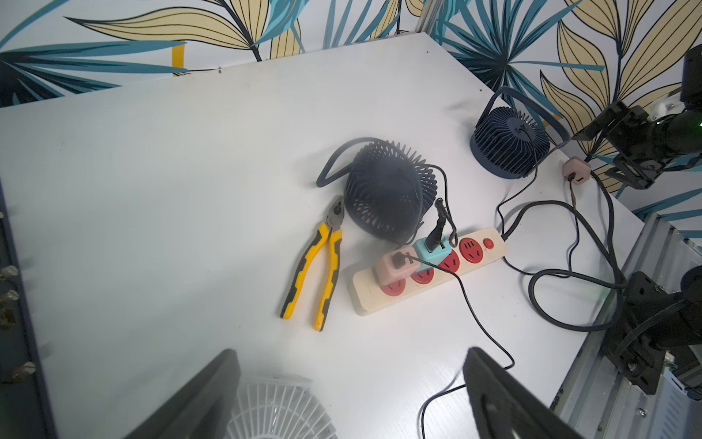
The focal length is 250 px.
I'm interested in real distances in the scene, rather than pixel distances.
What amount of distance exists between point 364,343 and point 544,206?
1.432 ft

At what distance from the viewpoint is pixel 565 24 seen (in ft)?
1.750

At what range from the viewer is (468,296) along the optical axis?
1.152 feet

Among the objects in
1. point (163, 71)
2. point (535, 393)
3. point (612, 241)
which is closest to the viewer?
point (535, 393)

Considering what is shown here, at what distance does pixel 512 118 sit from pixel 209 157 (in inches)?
21.64

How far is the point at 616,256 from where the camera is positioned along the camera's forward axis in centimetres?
45.5

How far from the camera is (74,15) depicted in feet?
1.075

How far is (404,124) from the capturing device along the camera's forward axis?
1.658 ft

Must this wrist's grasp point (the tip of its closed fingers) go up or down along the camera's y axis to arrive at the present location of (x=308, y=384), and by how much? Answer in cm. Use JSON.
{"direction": "down", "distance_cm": 11.4}

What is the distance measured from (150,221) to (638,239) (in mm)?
850

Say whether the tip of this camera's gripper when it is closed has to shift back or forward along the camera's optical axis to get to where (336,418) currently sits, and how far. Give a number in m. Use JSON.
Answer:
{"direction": "forward", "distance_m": 0.156}

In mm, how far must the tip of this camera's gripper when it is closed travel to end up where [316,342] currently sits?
206

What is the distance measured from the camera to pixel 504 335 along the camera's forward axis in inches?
13.16

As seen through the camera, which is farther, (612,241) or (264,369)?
(612,241)

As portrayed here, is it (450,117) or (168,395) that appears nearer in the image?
(168,395)

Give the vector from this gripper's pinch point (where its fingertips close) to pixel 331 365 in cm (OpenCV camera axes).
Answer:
(-2.1, 10.2, 17.8)

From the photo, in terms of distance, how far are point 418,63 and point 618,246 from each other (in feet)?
1.871

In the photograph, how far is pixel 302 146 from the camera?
0.416 m

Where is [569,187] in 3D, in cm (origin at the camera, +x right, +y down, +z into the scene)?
(45.5, -6.0, 50.8)

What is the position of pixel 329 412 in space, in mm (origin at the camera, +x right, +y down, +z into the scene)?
(-21, 187, 253)

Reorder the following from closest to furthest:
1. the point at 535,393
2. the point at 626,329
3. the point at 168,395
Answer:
the point at 168,395, the point at 535,393, the point at 626,329

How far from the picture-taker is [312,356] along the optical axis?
10.75 inches

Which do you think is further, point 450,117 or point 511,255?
point 450,117

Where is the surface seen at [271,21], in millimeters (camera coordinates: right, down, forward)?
(-156, -365, 487)

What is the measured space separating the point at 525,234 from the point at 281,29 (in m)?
0.602

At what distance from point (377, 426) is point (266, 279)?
19.2cm

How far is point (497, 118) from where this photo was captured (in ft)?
1.547
